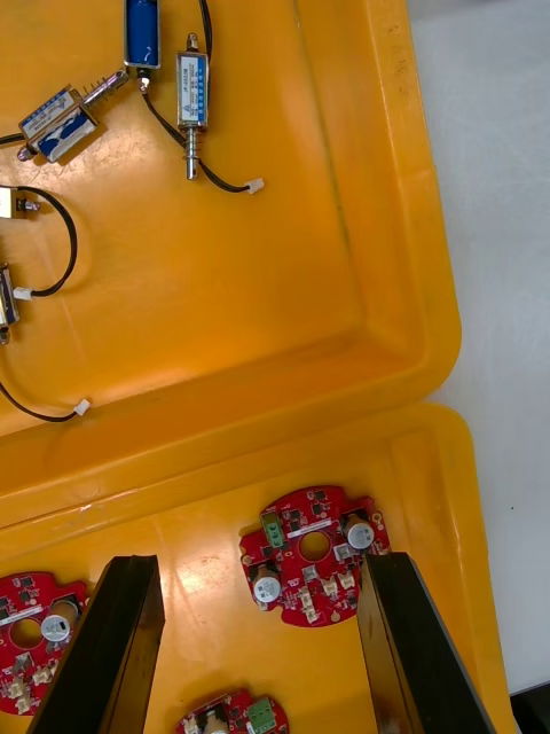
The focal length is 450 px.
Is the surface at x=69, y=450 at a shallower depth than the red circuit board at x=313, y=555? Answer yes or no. Yes.
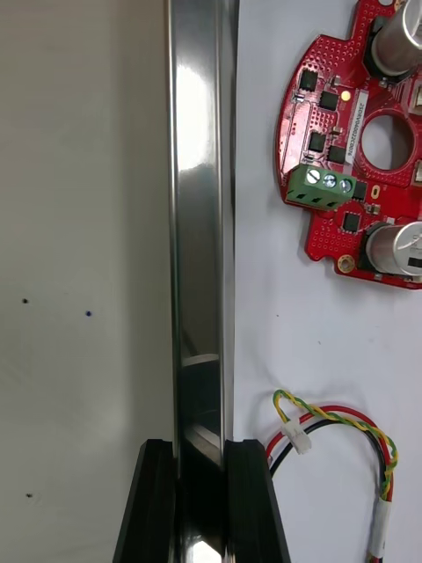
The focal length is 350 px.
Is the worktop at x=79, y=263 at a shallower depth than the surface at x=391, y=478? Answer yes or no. Yes.
